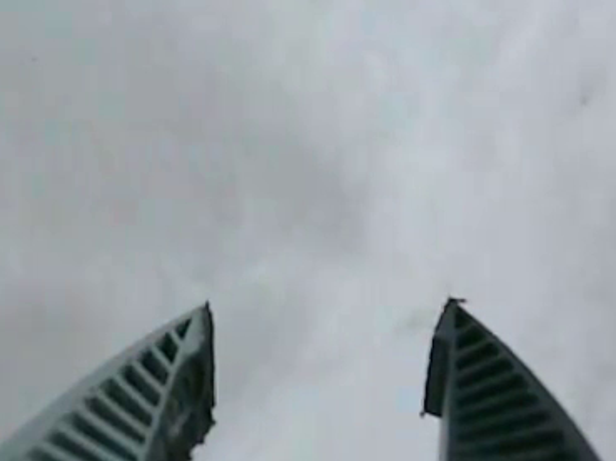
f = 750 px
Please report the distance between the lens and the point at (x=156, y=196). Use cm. Approximately 15 centimetres.
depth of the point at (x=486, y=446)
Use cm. Somewhere near 10 centimetres.
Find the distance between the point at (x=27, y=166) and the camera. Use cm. Roughly 14 centimetres.
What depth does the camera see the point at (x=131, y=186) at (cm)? That's 15 centimetres.
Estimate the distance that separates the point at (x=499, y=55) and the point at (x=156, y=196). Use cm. Straight line: 7 centimetres.
